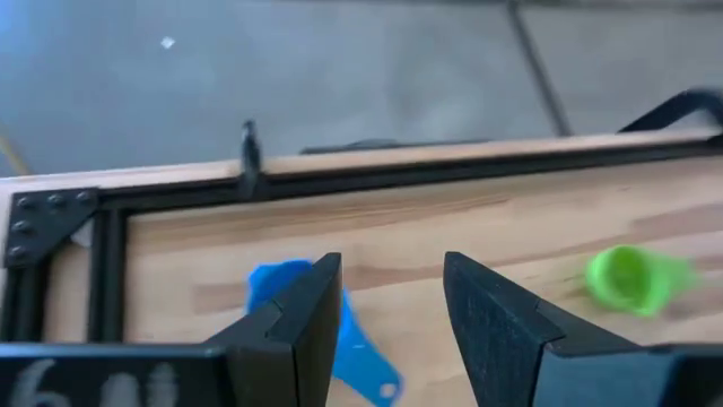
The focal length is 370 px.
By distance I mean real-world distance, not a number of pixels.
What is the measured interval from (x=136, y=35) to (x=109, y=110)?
36.1 cm

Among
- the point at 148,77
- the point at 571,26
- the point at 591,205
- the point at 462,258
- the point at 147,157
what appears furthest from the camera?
the point at 571,26

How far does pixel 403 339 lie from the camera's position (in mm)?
328

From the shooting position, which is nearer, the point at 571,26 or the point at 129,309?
the point at 129,309

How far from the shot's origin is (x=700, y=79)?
201.9 centimetres

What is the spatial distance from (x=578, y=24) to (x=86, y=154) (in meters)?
2.423

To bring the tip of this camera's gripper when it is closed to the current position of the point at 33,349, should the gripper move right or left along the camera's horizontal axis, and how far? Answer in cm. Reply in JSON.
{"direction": "left", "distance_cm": 4.2}

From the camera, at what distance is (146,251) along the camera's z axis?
315mm

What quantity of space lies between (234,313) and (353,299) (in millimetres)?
103

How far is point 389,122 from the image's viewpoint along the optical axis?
4.963 ft

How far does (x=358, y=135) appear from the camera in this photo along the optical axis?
4.803 feet

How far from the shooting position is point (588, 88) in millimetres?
1824

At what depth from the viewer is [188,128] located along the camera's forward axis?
1338 mm

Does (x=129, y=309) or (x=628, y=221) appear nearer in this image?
(x=129, y=309)

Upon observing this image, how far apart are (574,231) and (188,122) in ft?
4.383

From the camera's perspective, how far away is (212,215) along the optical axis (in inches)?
13.26

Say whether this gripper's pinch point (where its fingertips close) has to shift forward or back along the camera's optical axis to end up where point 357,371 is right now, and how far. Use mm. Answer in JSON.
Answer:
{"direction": "forward", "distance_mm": 163}

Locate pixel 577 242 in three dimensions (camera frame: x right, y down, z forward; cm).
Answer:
(23.5, 3.9, 40.0)

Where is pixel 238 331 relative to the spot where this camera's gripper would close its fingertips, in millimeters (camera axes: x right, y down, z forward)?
(-31, 2, -48)

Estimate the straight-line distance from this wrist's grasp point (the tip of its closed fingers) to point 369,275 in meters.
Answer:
0.238

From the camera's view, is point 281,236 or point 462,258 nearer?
point 462,258

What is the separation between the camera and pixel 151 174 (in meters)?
0.323

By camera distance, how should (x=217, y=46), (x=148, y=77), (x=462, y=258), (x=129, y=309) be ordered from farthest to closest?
(x=217, y=46)
(x=148, y=77)
(x=129, y=309)
(x=462, y=258)

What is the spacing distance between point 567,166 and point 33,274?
0.526 meters

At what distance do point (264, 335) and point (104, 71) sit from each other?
1702mm

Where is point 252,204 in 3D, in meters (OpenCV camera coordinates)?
(-0.106, -0.003, 0.348)

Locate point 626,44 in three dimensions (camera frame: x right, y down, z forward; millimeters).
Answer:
(1463, -902, 2016)
